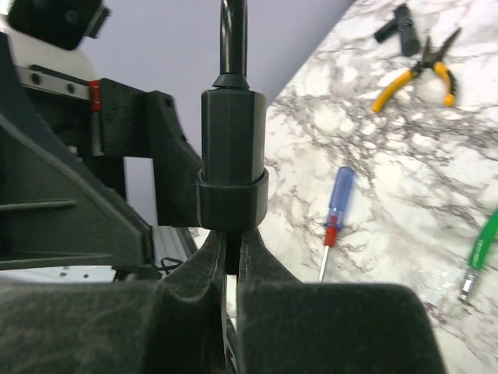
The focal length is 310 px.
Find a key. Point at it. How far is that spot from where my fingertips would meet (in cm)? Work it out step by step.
Where the fingertips would meet: at (239, 229), depth ≈ 14.9 cm
Key: at (232, 252), depth ≈ 11.6 cm
Ahead = object depth - fingertip depth = 11.6 - 14.9 = -3.3 cm
Right of the fingertips ≈ -0.1 cm
Down from the fingertips ≈ 0.5 cm
Distance = sqrt(ahead^2 + right^2 + down^2) = sqrt((-3.3)^2 + (-0.1)^2 + 0.5^2) = 3.3 cm
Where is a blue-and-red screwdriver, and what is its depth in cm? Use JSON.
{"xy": [334, 211], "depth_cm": 41.1}
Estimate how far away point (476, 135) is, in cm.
35.0
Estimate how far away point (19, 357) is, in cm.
3.0
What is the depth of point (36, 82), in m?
0.16
